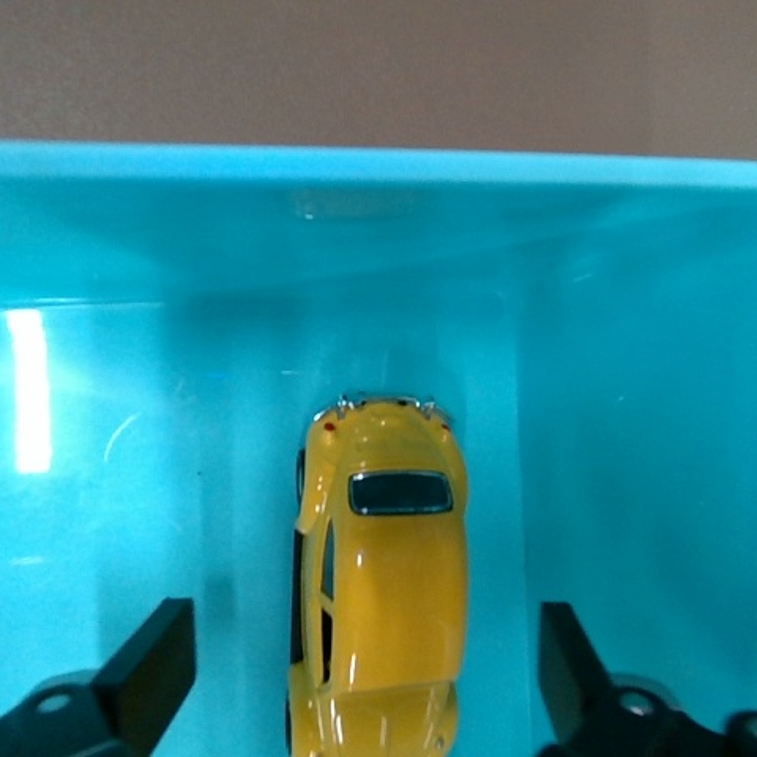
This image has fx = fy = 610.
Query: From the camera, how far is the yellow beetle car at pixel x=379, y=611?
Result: Depth: 14.1 centimeters.
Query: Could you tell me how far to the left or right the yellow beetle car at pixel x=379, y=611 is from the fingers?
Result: It comes to 0.4 centimeters right.
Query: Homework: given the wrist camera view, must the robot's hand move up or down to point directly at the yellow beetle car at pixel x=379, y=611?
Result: Move the hand up.
